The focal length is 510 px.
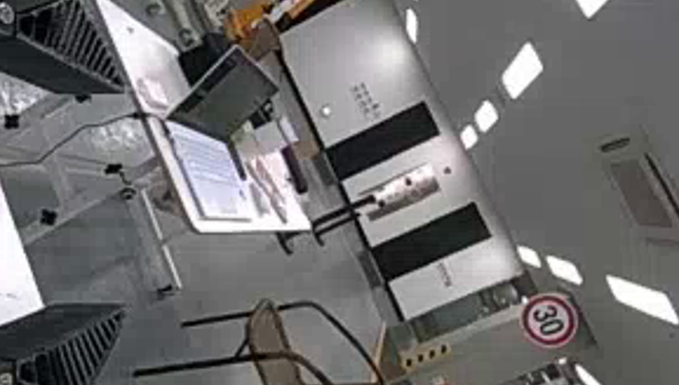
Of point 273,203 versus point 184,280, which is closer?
point 273,203

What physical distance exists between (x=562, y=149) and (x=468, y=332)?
144.92 inches

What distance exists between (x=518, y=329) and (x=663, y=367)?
8.272 feet

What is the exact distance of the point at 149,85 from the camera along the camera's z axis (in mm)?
1095

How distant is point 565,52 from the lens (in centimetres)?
415.9

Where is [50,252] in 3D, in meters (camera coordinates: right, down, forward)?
(-0.953, 0.198, 1.601)

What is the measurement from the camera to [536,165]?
239.86 inches

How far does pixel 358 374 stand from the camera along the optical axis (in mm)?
5284

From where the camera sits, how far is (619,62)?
3.459 meters

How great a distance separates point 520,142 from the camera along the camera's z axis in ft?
20.572

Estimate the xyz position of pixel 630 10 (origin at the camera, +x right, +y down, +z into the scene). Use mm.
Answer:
(1683, -1059, 3099)

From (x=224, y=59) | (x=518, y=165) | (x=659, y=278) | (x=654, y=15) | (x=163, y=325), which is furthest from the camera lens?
(x=518, y=165)

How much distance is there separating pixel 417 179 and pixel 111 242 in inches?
288.15

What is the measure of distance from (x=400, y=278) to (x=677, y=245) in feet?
18.512

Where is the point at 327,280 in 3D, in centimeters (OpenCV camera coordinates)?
(-14.3, 98.5, 570.6)

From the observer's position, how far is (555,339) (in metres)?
4.485

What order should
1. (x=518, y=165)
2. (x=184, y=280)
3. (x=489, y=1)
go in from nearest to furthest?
1. (x=184, y=280)
2. (x=489, y=1)
3. (x=518, y=165)

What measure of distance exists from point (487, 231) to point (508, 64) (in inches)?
165.43

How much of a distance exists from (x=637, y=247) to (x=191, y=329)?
12.634 ft

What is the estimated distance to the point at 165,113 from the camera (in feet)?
3.679

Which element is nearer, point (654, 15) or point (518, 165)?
point (654, 15)

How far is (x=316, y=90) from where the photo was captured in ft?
28.603
